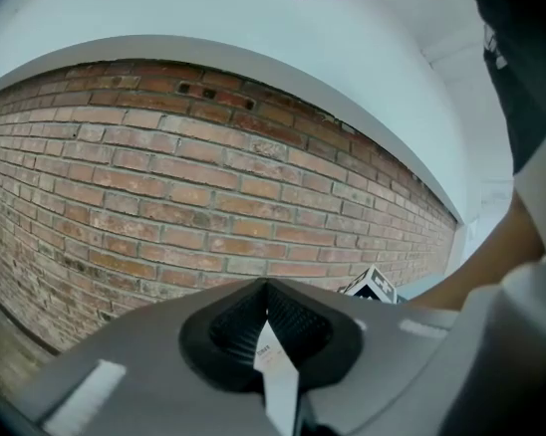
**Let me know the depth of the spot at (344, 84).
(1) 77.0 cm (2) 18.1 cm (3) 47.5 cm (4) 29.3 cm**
4

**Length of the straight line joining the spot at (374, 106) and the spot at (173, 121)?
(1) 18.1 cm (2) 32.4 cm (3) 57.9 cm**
3

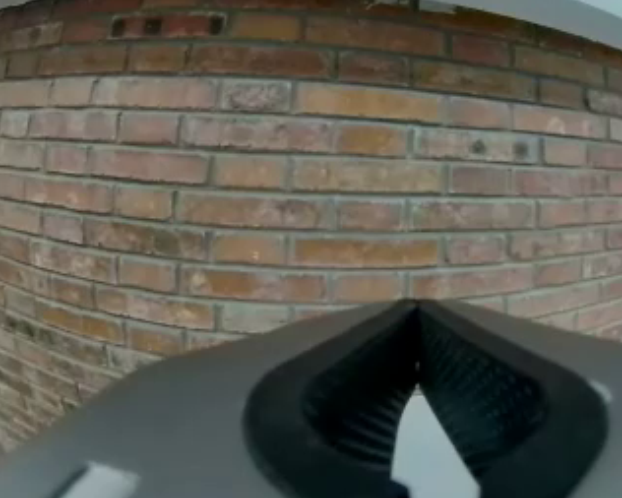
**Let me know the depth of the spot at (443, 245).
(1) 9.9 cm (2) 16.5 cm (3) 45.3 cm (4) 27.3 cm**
3

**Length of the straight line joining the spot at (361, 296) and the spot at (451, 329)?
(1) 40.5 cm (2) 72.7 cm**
1

